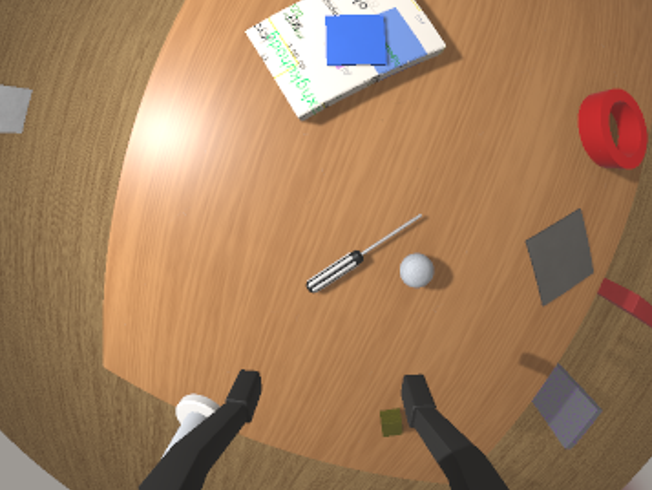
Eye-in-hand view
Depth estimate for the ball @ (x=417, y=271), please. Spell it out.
thirty-three centimetres
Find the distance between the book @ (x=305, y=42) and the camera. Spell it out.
twenty-nine centimetres
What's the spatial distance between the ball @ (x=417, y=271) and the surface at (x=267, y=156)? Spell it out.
twenty-one centimetres
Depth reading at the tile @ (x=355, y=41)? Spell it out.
twenty-nine centimetres
